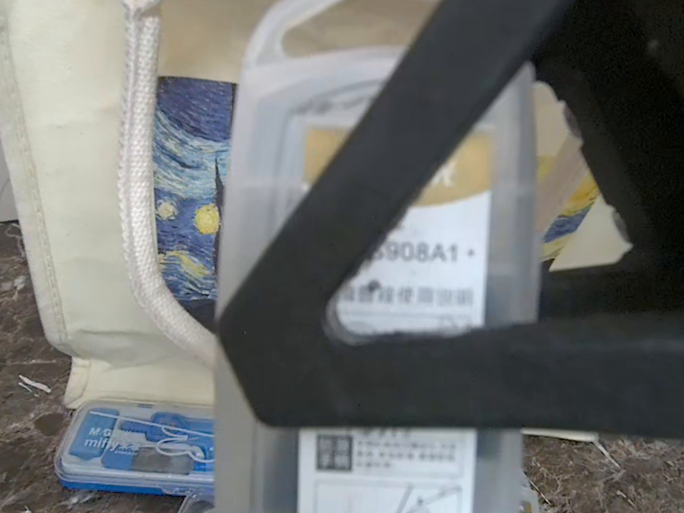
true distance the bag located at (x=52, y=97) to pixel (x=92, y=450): 0.185 m
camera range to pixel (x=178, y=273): 0.302 m
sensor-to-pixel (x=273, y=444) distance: 0.075 m
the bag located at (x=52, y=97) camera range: 0.249 m
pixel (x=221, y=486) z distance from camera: 0.078 m
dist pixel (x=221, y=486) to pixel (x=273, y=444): 0.010 m
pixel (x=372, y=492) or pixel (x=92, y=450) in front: Pixel (x=372, y=492)
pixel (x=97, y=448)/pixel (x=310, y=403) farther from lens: Pixel (x=97, y=448)
